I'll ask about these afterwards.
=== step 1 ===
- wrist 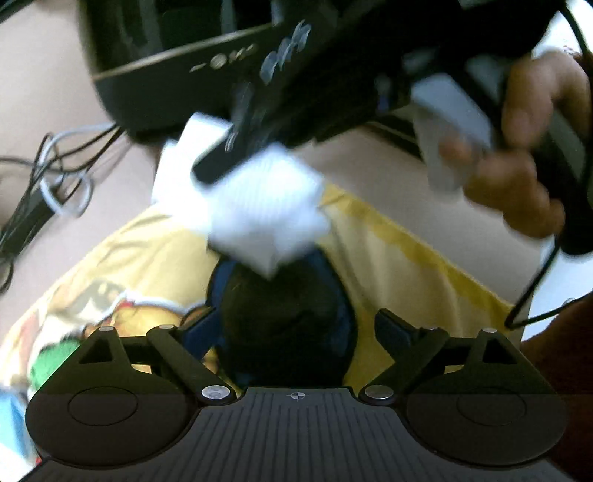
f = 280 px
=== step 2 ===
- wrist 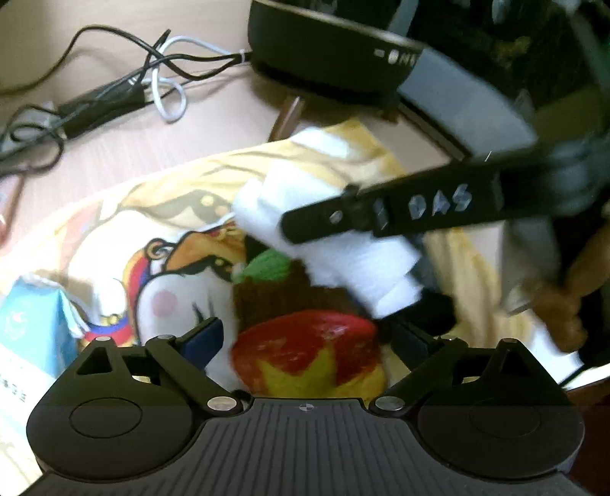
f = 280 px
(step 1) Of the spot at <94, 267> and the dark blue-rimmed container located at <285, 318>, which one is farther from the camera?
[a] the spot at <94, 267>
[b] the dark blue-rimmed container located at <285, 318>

[a]

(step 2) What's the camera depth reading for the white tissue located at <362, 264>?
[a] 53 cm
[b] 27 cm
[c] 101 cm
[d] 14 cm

[d]

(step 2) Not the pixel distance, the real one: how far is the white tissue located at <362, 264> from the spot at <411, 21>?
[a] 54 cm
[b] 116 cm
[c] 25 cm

[c]

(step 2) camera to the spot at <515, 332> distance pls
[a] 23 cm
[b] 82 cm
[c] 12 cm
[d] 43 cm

[a]

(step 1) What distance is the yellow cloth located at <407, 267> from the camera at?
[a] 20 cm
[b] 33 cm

[a]

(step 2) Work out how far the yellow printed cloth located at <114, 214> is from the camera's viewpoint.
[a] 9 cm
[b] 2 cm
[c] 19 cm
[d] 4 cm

[c]

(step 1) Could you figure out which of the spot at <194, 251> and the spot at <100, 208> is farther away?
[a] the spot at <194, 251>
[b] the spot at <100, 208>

[b]

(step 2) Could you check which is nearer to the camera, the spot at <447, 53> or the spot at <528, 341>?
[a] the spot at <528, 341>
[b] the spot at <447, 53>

[a]

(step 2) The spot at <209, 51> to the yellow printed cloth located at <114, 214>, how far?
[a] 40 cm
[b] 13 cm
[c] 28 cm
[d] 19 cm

[c]

